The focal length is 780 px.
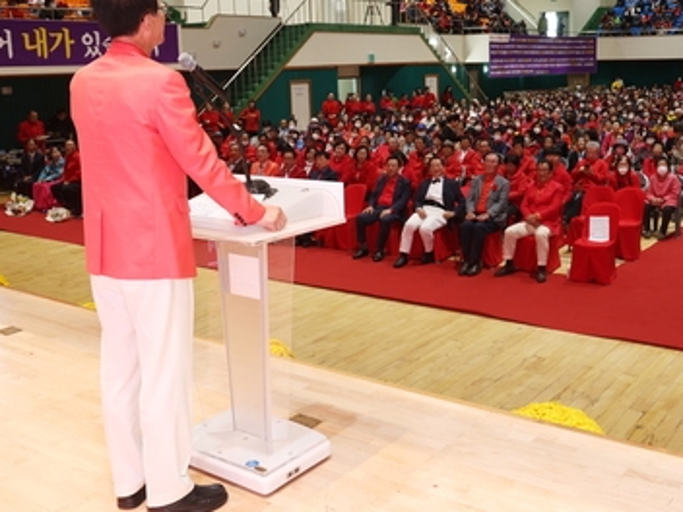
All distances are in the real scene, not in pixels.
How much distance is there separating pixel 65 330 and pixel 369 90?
57.6ft

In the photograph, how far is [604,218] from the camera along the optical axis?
711 centimetres

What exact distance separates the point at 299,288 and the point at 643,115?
37.6 feet

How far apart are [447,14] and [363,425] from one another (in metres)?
22.8

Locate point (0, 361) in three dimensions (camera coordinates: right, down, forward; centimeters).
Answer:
(-186, 57, 450)

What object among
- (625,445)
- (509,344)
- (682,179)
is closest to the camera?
(625,445)

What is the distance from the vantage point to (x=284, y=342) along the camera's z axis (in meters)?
3.10

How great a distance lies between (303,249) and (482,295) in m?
2.78

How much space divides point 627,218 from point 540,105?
1274cm

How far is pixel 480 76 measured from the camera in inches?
1000

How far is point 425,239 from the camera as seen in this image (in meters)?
7.89

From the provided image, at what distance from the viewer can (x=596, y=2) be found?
99.3 ft

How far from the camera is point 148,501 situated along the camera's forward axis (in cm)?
274

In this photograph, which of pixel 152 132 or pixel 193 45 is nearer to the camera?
pixel 152 132

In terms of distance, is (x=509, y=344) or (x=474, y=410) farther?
(x=509, y=344)

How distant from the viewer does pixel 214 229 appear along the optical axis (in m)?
2.66

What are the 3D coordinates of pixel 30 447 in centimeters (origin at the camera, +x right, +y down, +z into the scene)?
(-129, 79, 345)

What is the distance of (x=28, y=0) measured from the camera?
14.3 meters

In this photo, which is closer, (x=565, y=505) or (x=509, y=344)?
(x=565, y=505)

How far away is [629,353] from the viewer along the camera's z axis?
539cm

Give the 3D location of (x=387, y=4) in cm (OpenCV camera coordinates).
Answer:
(127, -700, 2141)

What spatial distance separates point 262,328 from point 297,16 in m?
19.9

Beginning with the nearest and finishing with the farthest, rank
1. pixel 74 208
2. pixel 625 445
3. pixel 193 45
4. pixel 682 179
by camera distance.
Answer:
pixel 625 445
pixel 682 179
pixel 74 208
pixel 193 45
